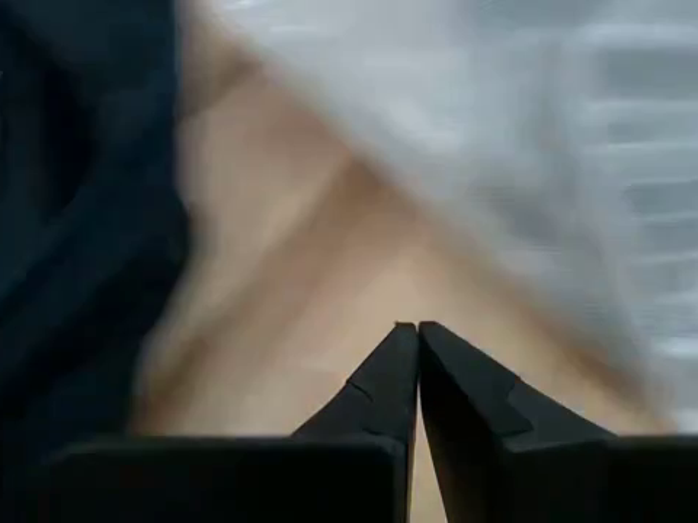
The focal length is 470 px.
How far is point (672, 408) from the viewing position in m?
0.187

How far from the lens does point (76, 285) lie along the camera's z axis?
169 millimetres

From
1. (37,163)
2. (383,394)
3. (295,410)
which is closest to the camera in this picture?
(383,394)

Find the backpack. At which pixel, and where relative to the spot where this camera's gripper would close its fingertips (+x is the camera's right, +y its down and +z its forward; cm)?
(28,249), offset (-13.0, -2.4, 6.4)

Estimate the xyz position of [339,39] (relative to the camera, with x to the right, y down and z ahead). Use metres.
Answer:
(-0.005, -0.122, 0.260)

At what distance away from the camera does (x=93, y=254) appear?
0.176 meters

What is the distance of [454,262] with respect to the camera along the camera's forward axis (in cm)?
20.6

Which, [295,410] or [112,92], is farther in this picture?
[112,92]

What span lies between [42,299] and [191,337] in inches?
1.96

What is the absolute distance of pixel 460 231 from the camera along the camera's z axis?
0.214 m

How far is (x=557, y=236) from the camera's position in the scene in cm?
21.6

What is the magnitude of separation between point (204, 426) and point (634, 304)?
0.182m

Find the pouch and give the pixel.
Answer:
[666,189]

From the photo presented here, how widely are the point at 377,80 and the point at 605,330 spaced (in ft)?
0.551

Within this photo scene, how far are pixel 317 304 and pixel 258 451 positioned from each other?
5.96 inches

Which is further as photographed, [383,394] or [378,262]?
[378,262]

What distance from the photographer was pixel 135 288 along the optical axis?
6.89 inches

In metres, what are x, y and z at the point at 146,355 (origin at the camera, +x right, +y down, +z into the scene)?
(-0.070, 0.032, 0.166)

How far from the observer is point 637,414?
0.612 ft
